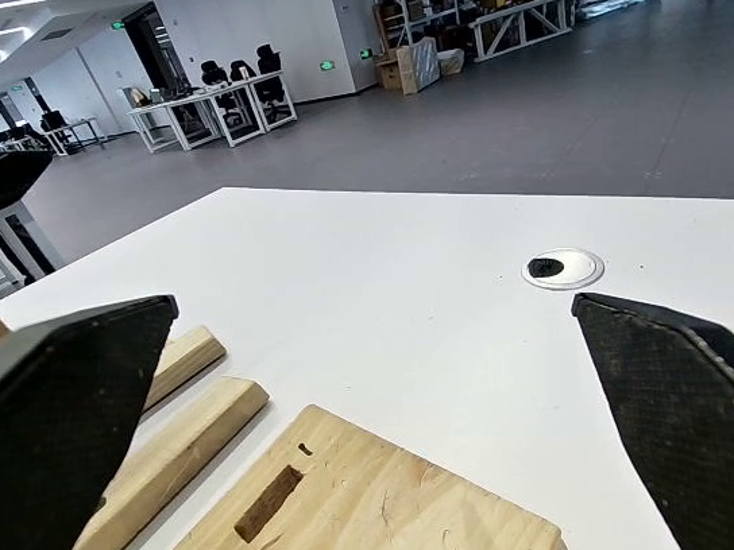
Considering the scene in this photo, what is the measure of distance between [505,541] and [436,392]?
100mm

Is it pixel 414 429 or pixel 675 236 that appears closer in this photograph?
pixel 414 429

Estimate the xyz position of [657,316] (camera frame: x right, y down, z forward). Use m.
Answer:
(0.050, 0.007, 0.071)

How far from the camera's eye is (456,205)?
45.0cm

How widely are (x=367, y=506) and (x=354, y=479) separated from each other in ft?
0.048

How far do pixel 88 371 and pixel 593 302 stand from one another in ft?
0.313

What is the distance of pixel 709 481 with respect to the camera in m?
0.058

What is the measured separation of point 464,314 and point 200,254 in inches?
15.34

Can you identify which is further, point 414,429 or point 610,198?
point 610,198

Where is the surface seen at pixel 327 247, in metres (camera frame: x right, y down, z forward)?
(-0.044, -0.031, 0.456)

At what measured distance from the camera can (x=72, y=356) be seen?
0.062 m

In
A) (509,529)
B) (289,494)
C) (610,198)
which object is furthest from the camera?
(610,198)

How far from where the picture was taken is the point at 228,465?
0.238 metres

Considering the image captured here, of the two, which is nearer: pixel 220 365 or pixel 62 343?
pixel 62 343

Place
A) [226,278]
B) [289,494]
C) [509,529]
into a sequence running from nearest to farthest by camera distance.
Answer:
[509,529] < [289,494] < [226,278]

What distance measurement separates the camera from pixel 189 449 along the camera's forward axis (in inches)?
9.26

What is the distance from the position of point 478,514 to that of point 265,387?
177mm

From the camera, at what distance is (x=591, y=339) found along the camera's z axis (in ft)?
0.288

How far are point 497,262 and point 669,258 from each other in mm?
114

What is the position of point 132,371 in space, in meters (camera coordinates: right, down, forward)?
(-0.044, 0.018, 0.077)

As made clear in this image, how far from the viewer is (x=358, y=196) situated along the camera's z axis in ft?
1.843

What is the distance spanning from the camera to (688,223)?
0.307 meters

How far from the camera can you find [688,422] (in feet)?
0.202
